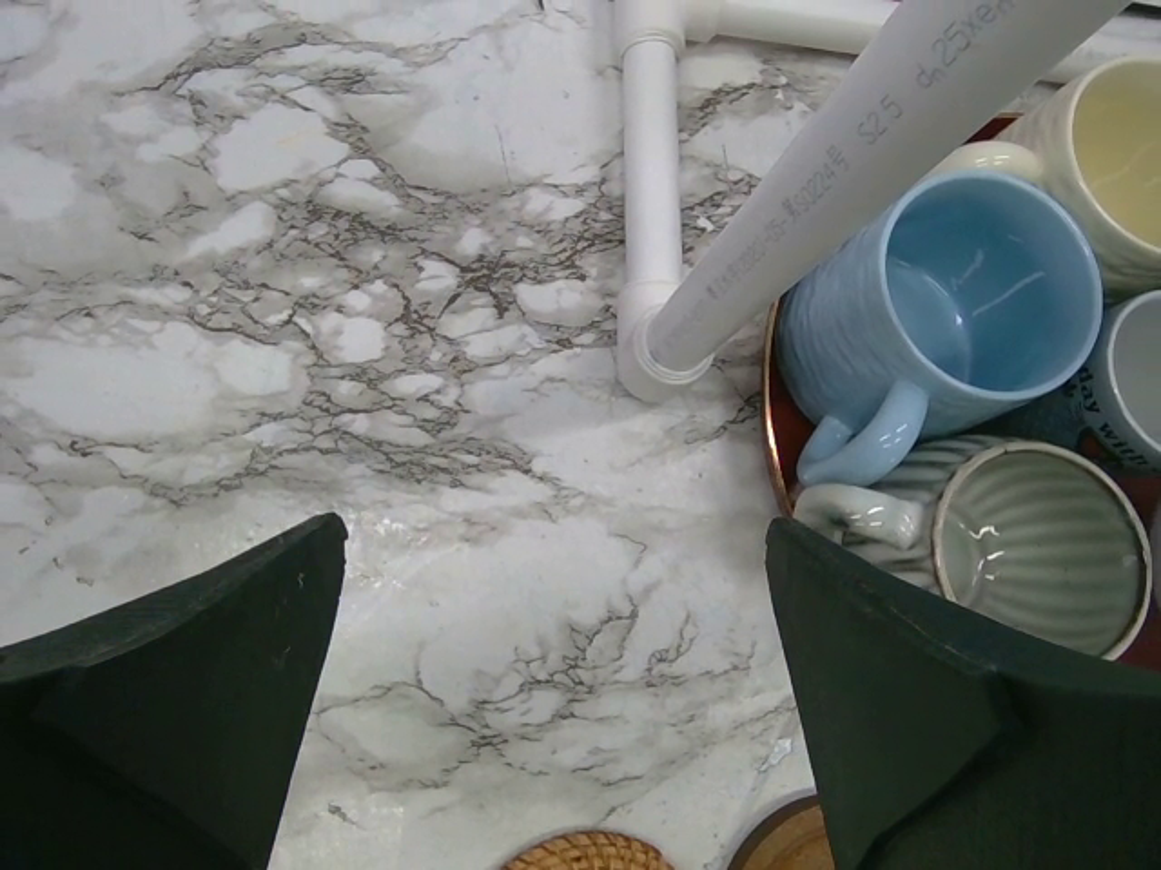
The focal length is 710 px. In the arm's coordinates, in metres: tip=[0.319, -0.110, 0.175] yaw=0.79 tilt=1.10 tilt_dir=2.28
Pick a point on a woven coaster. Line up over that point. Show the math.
Woven coaster: pixel (594, 843)
Where the gripper would land: (512, 568)
Error right in the image ≈ 0.035 m
Error up in the image ≈ -0.110 m
Image right, in the arm's axes = (cos(yaw), sin(yaw)) = (cos(0.79), sin(0.79)) = (0.704, 0.710)
Image up, in the arm's axes = (-sin(yaw), cos(yaw)) = (-0.710, 0.704)
Move = error right · image right + error up · image up = 0.035 · (0.704, 0.710) + (-0.110) · (-0.710, 0.704) = (0.103, -0.053) m
Goal = tip + move = (0.319, -0.110) + (0.103, -0.053) = (0.422, -0.163) m
Distance to move = √(0.103² + (-0.053)²) = 0.116 m
Already lined up (within 0.02 m)? 0.116 ≥ 0.02, so no
